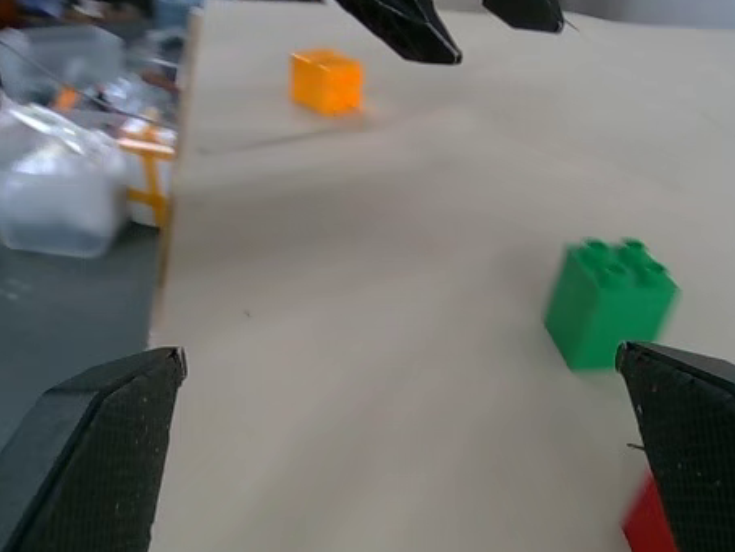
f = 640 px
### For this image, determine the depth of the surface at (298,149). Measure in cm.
Maybe 39.1 centimetres.

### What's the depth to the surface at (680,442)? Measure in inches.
3.2 inches or so.

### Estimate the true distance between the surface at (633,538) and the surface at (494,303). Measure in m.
I'd say 0.117 metres.

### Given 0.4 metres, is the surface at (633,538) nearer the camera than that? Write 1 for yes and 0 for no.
1

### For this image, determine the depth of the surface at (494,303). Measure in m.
About 0.272 metres.

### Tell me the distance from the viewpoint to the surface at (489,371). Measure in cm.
23.7 centimetres from the camera.

